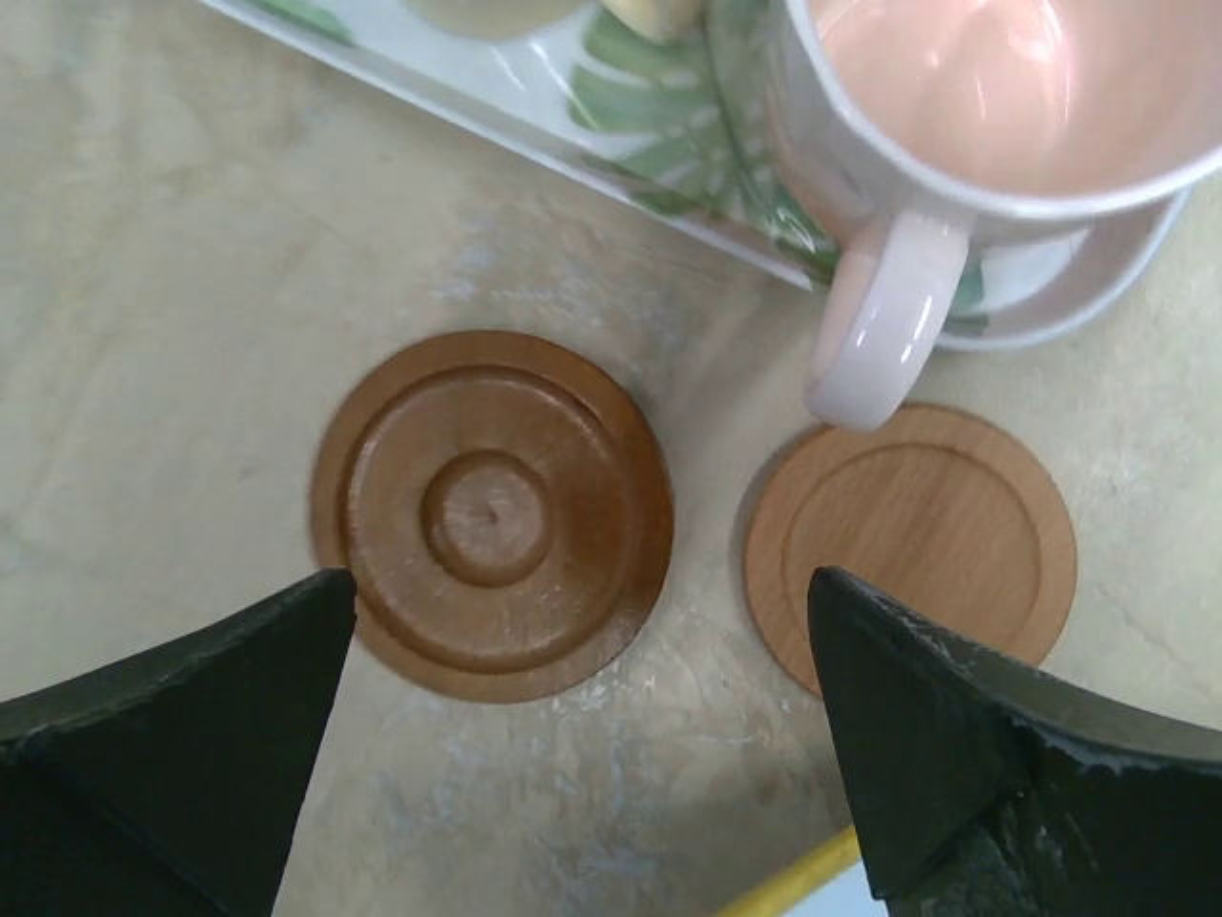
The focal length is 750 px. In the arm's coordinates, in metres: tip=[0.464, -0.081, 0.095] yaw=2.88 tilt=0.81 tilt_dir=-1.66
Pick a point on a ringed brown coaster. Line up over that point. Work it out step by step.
Ringed brown coaster: pixel (489, 491)
Spot straight below the gripper: (629, 542)
Error right in the image ≈ -0.042 m
Error up in the image ≈ 0.014 m
Image right, in the arm's axes = (cos(yaw), sin(yaw)) = (cos(2.88), sin(2.88)) = (-0.966, 0.259)
Image up, in the arm's axes = (-sin(yaw), cos(yaw)) = (-0.259, -0.966)
Move = error right × image right + error up × image up = -0.042 × (-0.966, 0.259) + 0.014 × (-0.259, -0.966) = (0.037, -0.024) m
Target = tip + move = (0.464, -0.081) + (0.037, -0.024) = (0.501, -0.105) m
Length of the move = √(0.037² + (-0.024)²) = 0.044 m
Lined up already (within 0.02 m)? 0.044 ≥ 0.02, so no
